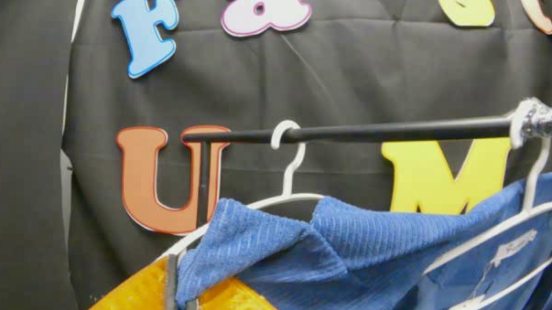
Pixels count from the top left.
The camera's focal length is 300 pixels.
Relative to the camera, is the black rail at 405,131 nearer than the surface at 148,199? Not visible? Then just say "skip". -> yes
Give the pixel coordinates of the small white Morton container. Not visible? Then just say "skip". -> skip
